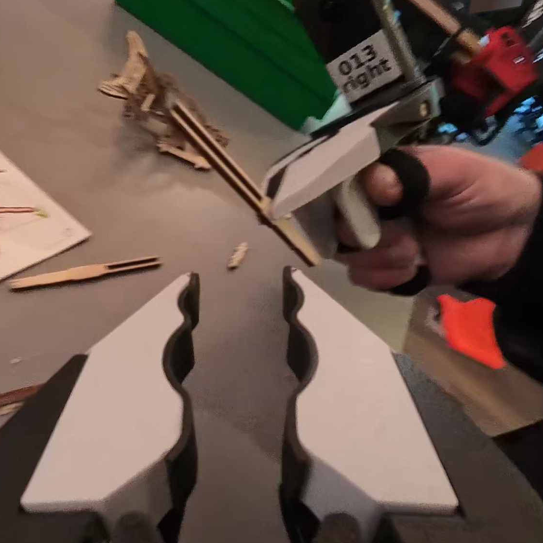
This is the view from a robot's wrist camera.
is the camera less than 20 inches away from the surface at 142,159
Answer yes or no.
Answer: yes
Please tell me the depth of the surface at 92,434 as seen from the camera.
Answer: The camera is 2.7 inches from the surface at 92,434.
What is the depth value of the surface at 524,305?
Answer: I'd estimate 11.8 inches.
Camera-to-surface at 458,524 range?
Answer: I'd say 2.3 inches.
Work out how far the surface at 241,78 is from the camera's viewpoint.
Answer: 19.3 inches or so.
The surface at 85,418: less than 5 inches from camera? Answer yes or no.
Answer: yes
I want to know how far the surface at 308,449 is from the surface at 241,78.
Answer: Around 19.6 inches.
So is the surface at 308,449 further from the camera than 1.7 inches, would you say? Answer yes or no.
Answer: yes
